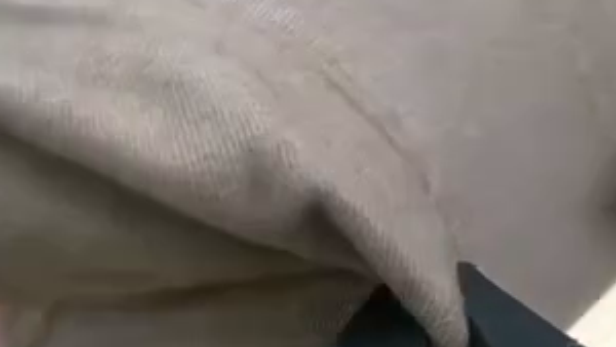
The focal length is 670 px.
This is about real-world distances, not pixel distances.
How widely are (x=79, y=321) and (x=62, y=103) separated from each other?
47mm

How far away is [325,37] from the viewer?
9.7cm

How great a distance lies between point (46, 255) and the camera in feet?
0.332

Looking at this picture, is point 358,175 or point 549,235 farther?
point 549,235

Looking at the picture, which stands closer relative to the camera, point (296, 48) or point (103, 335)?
point (296, 48)

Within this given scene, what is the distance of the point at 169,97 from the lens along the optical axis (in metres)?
0.087

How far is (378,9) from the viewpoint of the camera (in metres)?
0.102

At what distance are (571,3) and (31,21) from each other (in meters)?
0.085

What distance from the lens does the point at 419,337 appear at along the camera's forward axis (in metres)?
0.078

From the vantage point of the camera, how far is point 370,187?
87mm

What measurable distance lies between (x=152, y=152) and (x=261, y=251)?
0.023 meters

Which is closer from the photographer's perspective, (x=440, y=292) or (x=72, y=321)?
(x=440, y=292)

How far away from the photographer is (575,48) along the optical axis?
0.111 meters

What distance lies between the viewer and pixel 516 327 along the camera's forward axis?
0.078m

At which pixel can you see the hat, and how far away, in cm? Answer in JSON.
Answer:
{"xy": [228, 54], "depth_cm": 9.0}

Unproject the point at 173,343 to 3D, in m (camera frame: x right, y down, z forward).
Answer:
(-0.022, 0.029, 0.114)

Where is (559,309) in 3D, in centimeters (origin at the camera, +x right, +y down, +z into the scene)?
(4.8, 2.6, 12.1)
